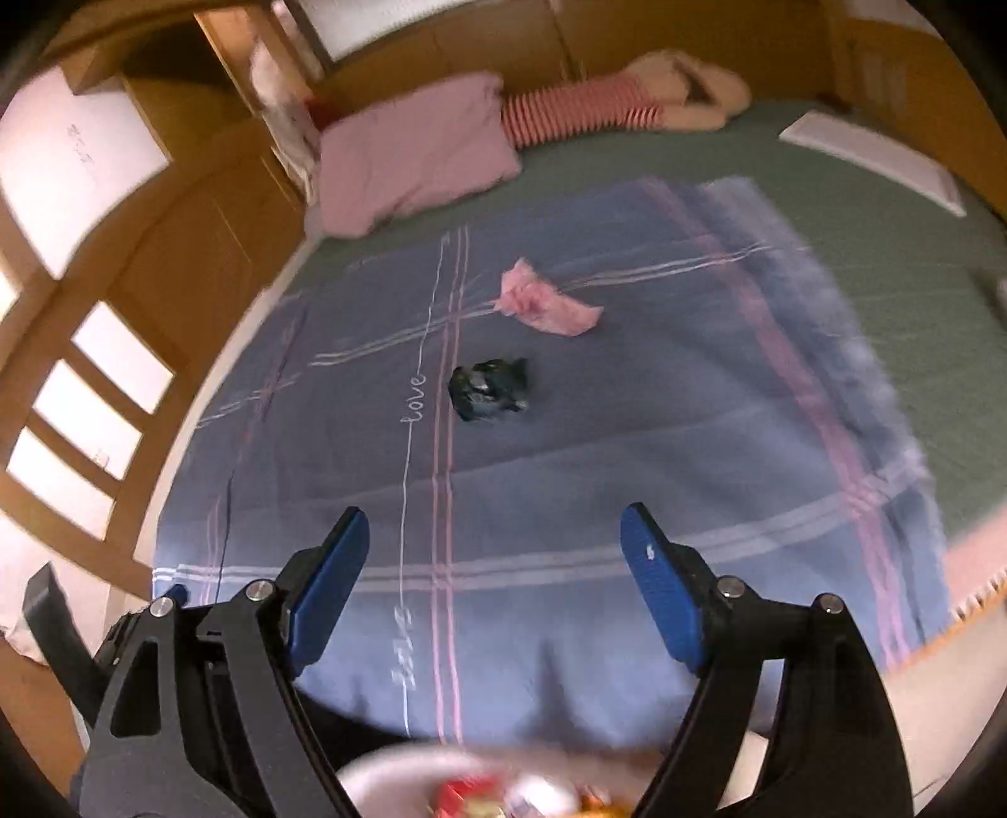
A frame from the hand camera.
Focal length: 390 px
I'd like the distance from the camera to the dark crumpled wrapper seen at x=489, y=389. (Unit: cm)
31.9 centimetres
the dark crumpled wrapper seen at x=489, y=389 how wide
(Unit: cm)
4.6 centimetres
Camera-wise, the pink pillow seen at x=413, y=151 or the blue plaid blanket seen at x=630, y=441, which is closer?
the blue plaid blanket
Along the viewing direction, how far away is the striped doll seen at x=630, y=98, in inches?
27.3 inches
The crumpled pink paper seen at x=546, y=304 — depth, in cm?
36.8 centimetres
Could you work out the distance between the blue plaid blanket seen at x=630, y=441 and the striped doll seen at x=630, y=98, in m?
0.925 metres
